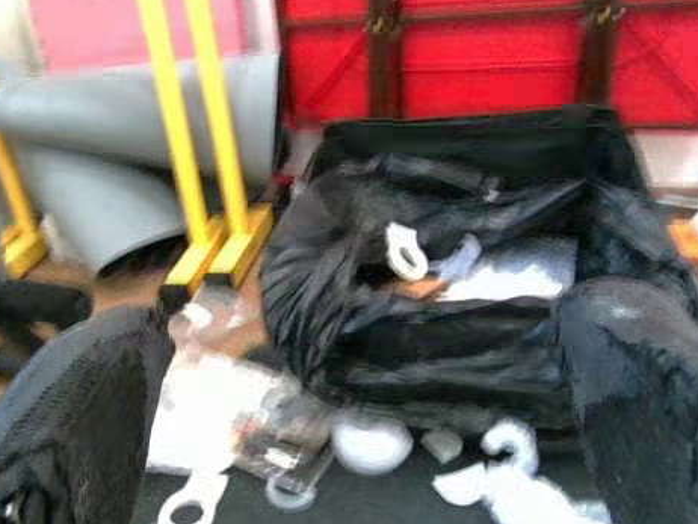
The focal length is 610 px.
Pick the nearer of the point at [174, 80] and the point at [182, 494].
The point at [182, 494] is nearer.
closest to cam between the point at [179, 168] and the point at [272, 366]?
The point at [272, 366] is nearer.
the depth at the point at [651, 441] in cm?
7.8 centimeters or so.
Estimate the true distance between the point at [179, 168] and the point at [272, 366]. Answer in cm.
Roughly 42.2 centimeters.
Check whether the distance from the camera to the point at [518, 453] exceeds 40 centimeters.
yep
